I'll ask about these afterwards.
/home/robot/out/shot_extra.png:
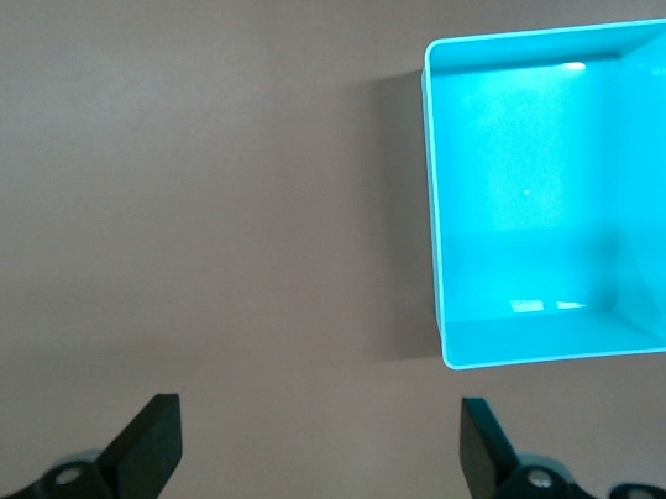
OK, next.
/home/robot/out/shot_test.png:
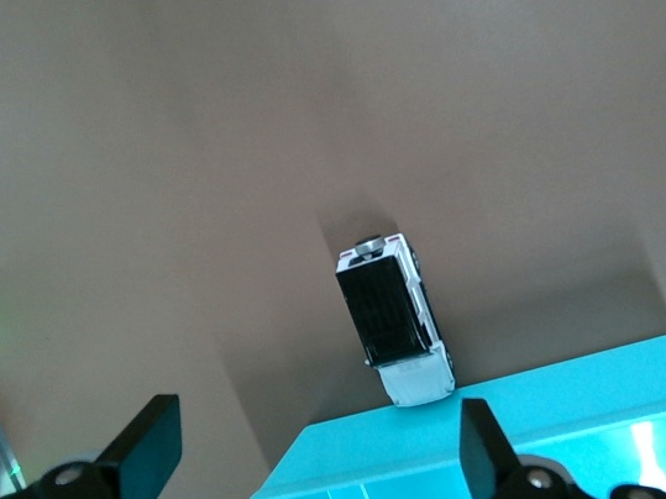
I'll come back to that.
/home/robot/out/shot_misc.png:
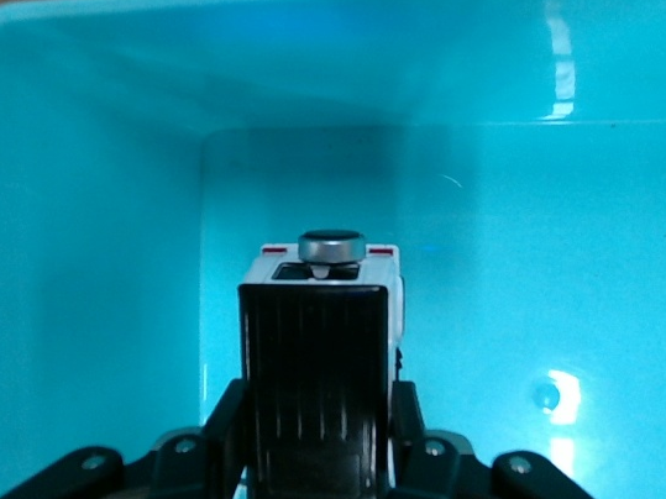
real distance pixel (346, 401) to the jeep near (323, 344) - 0.018 meters
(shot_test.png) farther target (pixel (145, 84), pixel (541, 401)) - pixel (145, 84)
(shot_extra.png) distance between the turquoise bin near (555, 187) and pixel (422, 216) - 0.157 meters
